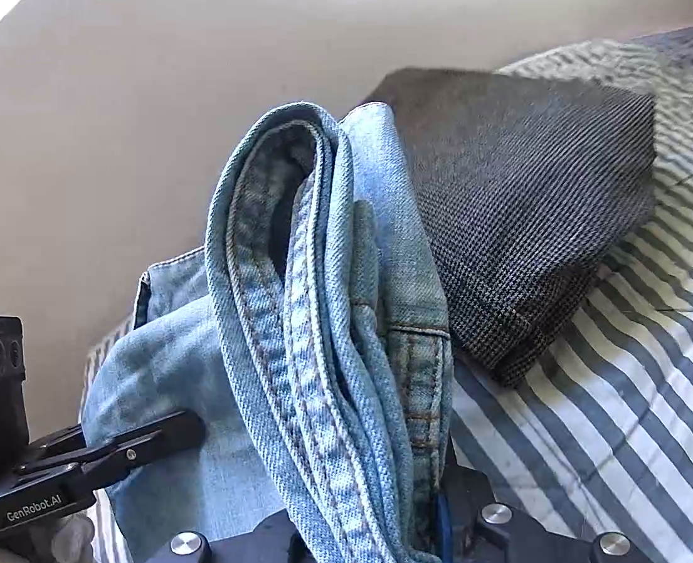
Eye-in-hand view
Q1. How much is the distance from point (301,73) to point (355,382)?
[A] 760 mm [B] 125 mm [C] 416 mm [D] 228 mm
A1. C

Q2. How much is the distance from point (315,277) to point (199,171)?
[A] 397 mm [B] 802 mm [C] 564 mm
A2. A

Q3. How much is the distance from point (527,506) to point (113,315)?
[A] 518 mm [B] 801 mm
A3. A

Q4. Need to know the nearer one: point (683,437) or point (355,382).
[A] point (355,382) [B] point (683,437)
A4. A

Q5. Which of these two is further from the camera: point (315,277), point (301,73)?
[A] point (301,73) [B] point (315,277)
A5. A

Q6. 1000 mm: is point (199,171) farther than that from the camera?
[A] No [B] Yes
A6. A

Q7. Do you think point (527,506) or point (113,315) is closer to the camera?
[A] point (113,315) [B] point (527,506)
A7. B

